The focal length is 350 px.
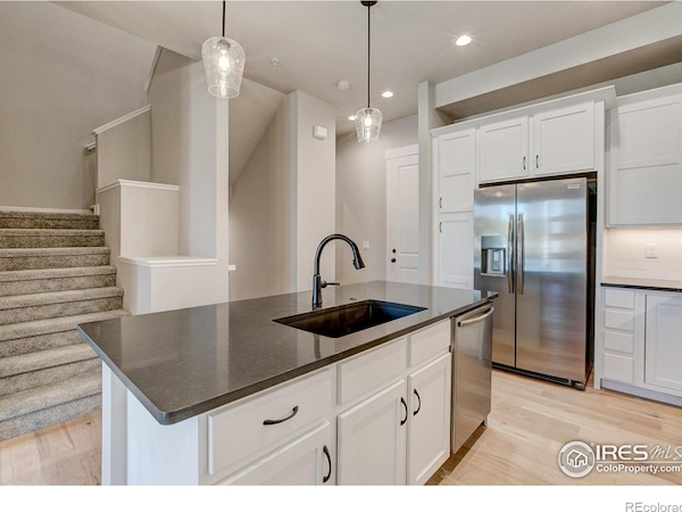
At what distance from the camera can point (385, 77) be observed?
3.73m

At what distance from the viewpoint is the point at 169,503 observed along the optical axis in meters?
0.87

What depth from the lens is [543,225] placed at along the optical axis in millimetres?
3023

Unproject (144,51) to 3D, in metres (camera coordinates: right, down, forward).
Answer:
(-2.99, -3.11, 5.23)

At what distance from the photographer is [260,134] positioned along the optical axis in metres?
4.49

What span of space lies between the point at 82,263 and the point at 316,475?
11.6ft

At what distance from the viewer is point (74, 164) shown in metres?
4.97

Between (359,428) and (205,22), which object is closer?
(359,428)

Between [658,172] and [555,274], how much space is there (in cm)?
109

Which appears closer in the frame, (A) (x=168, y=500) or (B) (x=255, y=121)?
(A) (x=168, y=500)

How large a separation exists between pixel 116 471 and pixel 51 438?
1.35m

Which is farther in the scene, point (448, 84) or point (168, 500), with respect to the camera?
point (448, 84)

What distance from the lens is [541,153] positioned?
10.3 ft

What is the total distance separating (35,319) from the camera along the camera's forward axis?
2.81 meters

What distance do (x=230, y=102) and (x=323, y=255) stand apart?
2.07 meters

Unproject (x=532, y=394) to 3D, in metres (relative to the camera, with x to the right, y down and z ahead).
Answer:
(1.56, 1.13, 2.86)

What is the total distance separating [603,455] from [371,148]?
14.2ft

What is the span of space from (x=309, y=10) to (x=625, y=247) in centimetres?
341

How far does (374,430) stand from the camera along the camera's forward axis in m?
1.33

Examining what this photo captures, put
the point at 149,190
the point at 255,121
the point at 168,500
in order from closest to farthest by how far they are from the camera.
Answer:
the point at 168,500 → the point at 149,190 → the point at 255,121

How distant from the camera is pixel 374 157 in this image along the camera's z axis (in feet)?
17.0

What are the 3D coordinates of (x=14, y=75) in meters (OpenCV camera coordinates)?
(-4.32, -2.38, 4.49)

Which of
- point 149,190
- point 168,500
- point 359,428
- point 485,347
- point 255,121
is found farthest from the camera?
point 255,121
